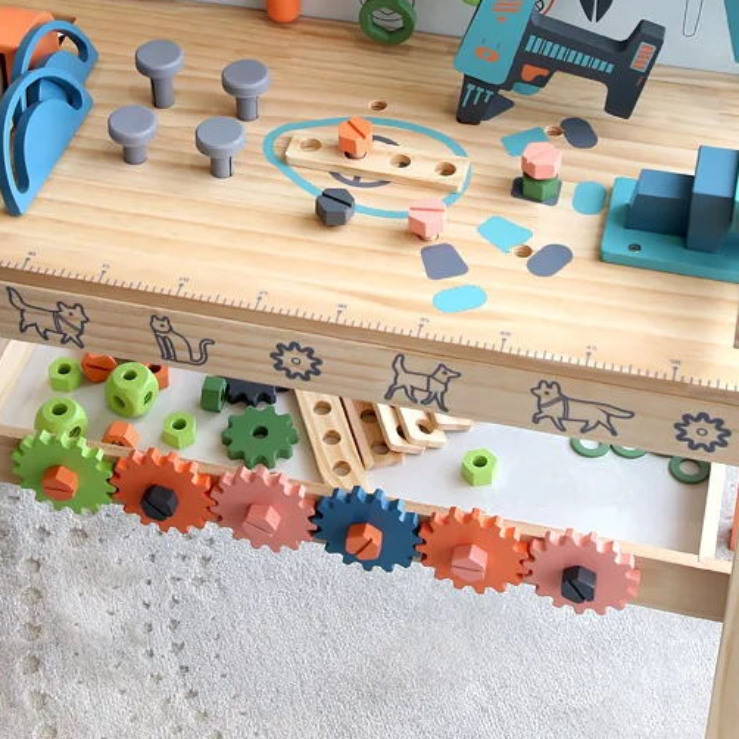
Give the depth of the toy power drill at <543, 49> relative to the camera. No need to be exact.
143 cm
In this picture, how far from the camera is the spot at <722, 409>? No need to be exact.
131 cm
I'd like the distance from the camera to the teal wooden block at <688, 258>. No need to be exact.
136 cm
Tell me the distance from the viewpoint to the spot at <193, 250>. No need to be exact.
138 cm
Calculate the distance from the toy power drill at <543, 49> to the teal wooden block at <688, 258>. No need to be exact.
16 cm
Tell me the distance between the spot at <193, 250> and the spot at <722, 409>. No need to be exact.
31 cm
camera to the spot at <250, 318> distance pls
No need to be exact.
136 cm
